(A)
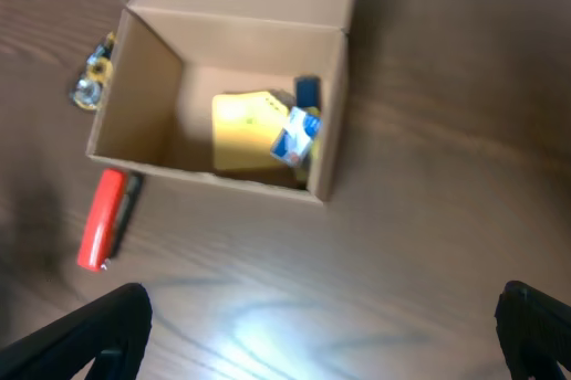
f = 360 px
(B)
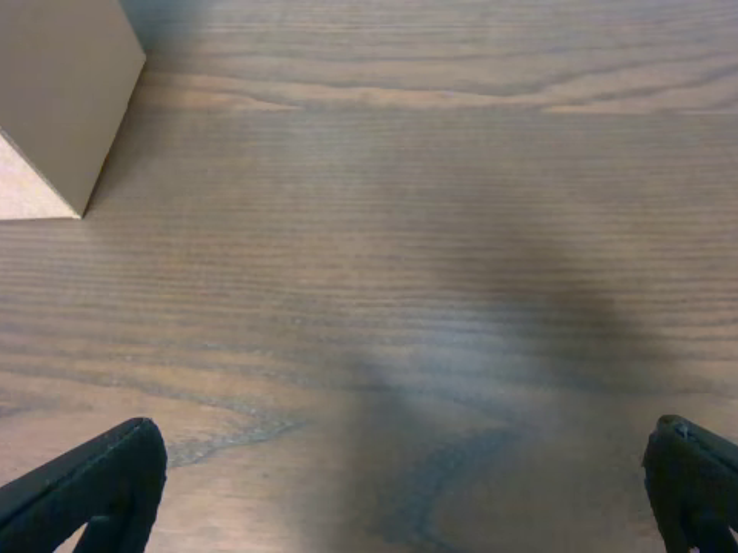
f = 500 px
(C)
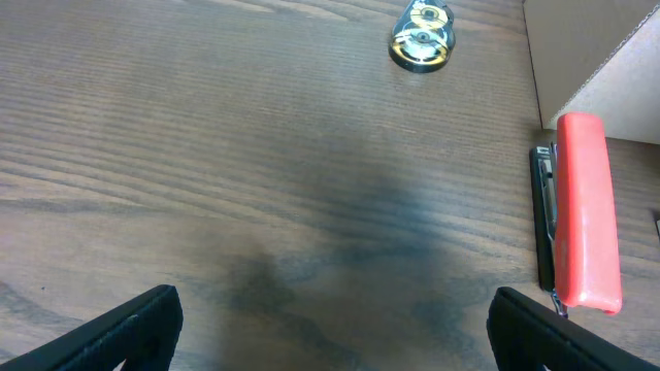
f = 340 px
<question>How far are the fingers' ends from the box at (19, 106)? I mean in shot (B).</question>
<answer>From the fingertips, the distance to the box at (19, 106) comes to 22.4 centimetres.</answer>
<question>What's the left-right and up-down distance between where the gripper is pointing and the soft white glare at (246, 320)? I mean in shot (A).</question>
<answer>For a straight-on approach to the soft white glare at (246, 320), shift the end effector 7.4 centimetres to the left and 20.4 centimetres down.</answer>
